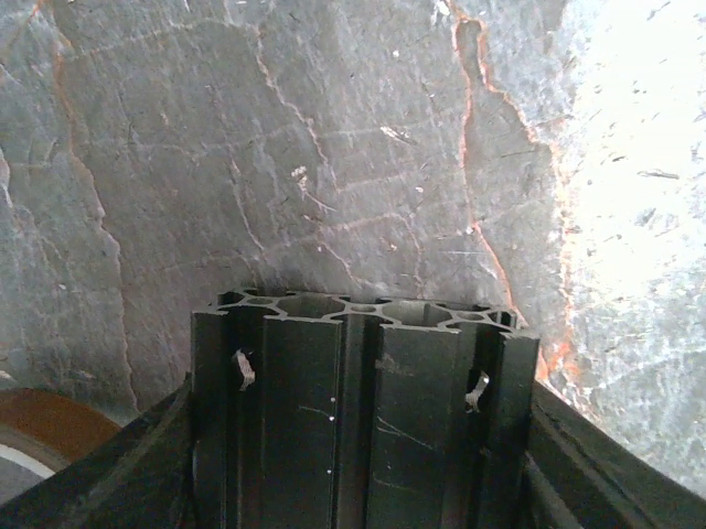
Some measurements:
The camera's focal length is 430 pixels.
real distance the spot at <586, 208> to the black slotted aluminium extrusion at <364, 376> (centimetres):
5.4
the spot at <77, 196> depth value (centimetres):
9.3
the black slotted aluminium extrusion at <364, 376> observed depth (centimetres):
7.3
